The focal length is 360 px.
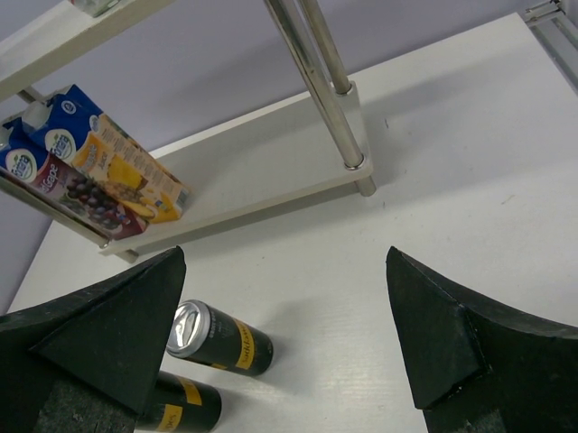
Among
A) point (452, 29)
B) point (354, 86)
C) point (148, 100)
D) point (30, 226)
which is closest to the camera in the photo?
point (354, 86)

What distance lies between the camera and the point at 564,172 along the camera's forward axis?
41.1 cm

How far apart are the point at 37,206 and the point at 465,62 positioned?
70.9 cm

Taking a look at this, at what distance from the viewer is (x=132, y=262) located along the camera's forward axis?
0.67m

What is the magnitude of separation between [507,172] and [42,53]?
0.53 meters

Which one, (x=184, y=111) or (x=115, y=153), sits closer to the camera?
(x=115, y=153)

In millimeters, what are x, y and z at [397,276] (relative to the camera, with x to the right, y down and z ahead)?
(37, 23, 130)

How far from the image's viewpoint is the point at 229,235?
1.944 ft

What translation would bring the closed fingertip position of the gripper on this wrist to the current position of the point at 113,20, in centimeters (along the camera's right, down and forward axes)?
(-15.2, -18.5, 15.1)

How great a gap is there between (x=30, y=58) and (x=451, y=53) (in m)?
0.60

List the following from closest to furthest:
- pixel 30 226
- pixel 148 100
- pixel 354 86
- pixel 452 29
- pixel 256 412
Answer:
pixel 256 412
pixel 354 86
pixel 452 29
pixel 148 100
pixel 30 226

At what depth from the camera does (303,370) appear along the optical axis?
41.8 cm

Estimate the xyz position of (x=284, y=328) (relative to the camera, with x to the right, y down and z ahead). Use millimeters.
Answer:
(-17, 148, 458)

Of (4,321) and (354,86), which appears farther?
(354,86)

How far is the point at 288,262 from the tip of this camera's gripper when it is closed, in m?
0.36

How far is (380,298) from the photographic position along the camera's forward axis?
42.6cm

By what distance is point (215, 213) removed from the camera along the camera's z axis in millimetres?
540

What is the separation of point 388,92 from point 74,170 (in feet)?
1.67

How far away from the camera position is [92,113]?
45.0 cm

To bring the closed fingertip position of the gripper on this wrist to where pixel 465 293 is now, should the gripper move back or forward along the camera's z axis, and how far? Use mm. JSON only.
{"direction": "back", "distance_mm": 55}

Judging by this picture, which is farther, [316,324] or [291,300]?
[291,300]

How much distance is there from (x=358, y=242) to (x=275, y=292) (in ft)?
0.45

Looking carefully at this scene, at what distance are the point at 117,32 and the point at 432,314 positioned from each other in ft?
1.12

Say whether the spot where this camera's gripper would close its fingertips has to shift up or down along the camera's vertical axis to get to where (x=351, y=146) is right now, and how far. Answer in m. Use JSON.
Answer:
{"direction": "up", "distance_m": 0.103}

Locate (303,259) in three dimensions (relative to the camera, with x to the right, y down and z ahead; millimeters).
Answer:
(10, 63, 504)

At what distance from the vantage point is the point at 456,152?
48.9cm

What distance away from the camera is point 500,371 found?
6.3 cm
